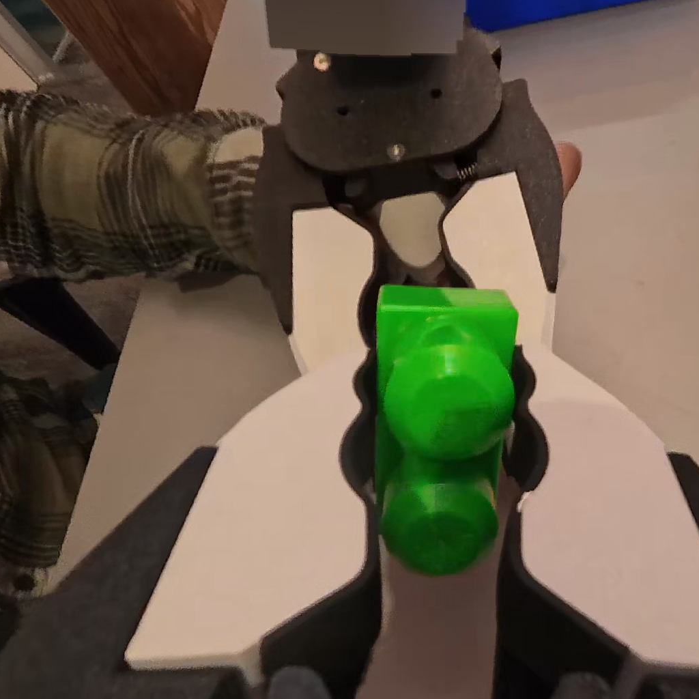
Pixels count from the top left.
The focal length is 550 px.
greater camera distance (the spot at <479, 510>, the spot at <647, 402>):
spot at <647, 402>
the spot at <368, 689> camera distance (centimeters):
23.3
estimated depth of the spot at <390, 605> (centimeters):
24.7
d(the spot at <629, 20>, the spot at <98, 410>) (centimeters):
54.3
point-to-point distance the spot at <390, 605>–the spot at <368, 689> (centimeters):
3.6
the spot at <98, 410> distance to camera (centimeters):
55.4
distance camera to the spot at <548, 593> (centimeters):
6.3
